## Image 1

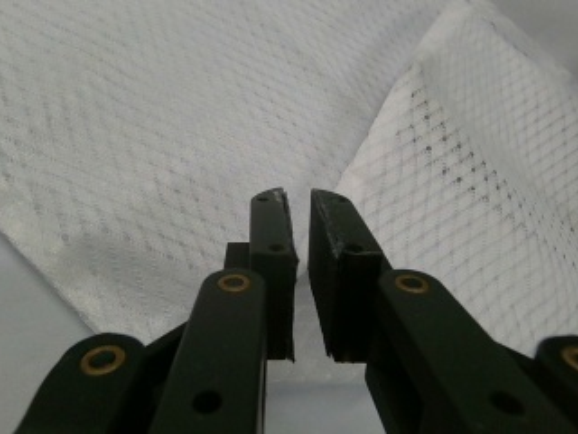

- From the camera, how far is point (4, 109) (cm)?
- 12.3 cm.
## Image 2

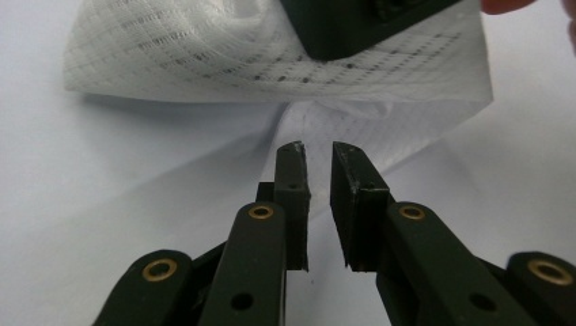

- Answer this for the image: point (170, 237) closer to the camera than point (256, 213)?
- No.
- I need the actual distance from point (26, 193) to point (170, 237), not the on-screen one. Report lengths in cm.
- 5.0 cm.
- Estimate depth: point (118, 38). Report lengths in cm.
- 9.1 cm.
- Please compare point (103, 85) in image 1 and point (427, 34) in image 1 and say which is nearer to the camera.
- Point (103, 85) in image 1.
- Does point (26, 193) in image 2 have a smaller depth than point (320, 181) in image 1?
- Yes.
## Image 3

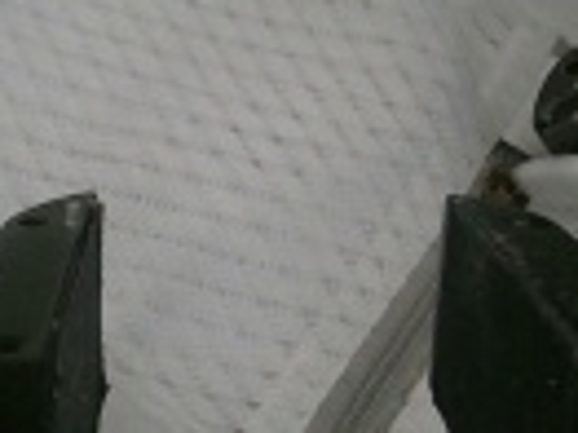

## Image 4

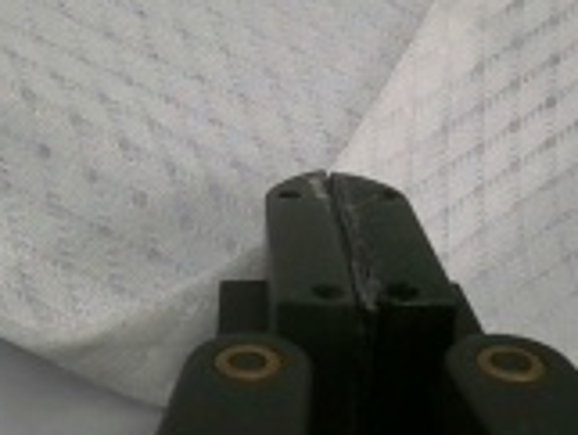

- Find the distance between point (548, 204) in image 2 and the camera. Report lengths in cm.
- 16.9 cm.
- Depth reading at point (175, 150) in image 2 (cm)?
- 12.1 cm.
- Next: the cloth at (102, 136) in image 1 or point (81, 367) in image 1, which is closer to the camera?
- Point (81, 367) in image 1.
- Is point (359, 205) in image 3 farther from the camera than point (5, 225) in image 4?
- Yes.
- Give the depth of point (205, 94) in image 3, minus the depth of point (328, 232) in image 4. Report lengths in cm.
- 8.7 cm.
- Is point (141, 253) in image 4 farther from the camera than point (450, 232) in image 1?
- No.
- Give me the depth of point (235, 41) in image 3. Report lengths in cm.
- 18.5 cm.
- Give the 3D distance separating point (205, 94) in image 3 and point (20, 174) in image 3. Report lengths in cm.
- 3.9 cm.
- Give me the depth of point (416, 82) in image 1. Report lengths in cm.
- 19.2 cm.
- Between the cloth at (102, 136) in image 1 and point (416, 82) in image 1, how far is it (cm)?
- 14.4 cm.
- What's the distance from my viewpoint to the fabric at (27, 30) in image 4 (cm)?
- 11.3 cm.
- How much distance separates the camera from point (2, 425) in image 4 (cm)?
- 9.2 cm.
